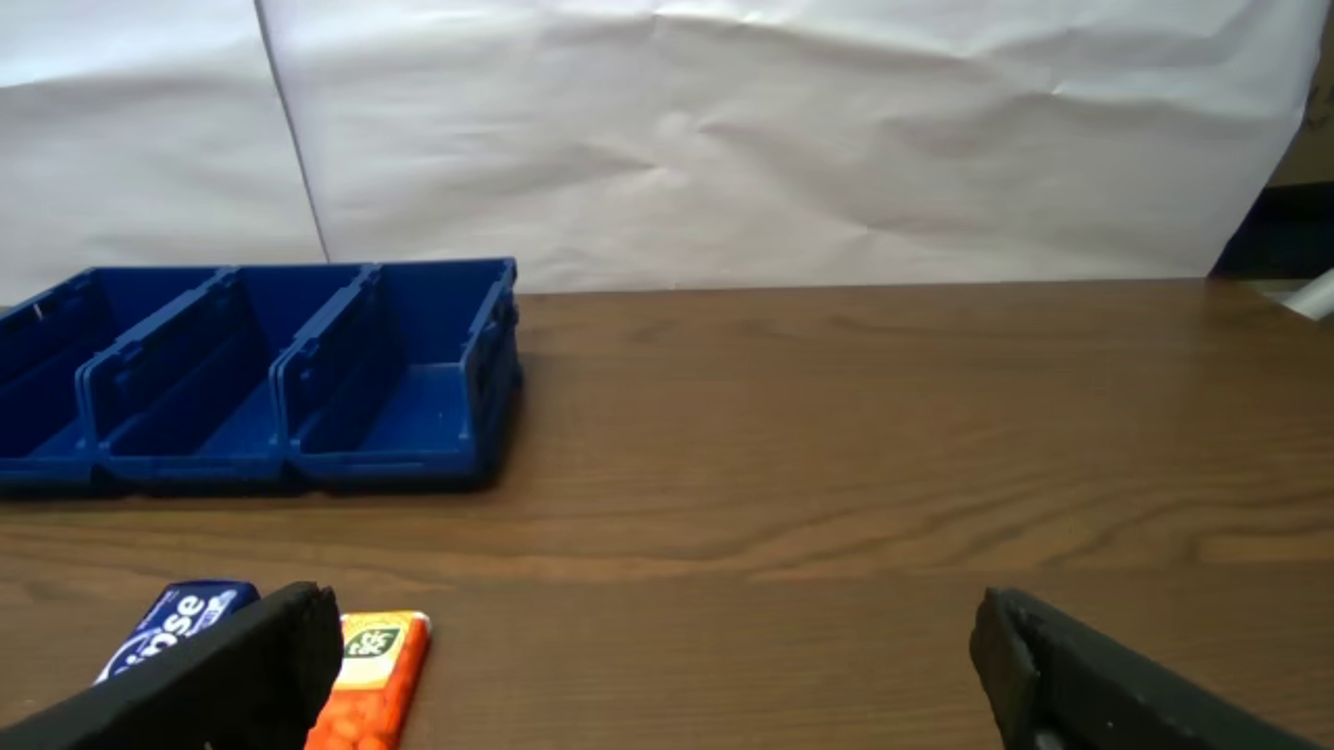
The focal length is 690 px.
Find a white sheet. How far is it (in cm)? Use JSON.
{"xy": [674, 142], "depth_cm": 54.2}
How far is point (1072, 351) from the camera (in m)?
0.510
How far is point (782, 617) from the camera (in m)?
0.303
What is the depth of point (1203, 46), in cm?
52.0
